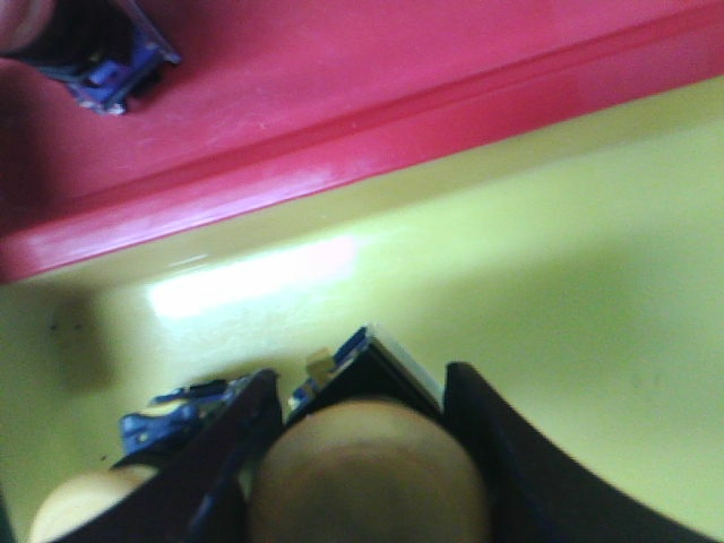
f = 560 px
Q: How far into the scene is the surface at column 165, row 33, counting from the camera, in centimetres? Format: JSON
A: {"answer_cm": 19.4}
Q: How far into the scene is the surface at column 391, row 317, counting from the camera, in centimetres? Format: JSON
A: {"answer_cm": 19.7}
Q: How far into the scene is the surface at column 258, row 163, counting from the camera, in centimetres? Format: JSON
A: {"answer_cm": 16.8}
